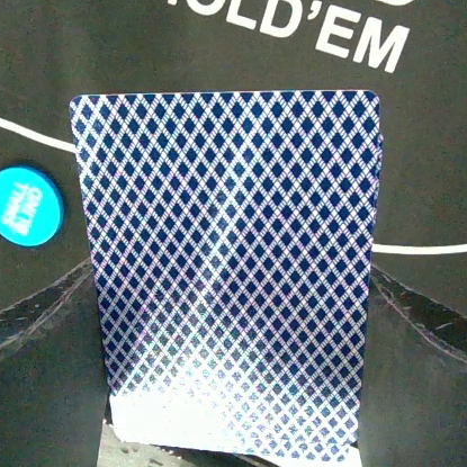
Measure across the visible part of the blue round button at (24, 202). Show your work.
Real size: about 5.0 cm
Edges: (24, 167), (24, 245)
Size in the image = 245 - 167 = 78 px
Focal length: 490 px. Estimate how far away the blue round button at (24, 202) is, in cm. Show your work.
Distance = focal length * real size / size in the image = 490 * 5.0 / 78 = 31.4 cm
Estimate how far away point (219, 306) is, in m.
0.11
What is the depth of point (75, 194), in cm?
29.6
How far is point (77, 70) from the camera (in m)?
0.27
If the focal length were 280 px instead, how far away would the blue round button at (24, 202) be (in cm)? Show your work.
Distance = focal length * real size / size in the image = 280 * 5.0 / 78 = 17.9 cm
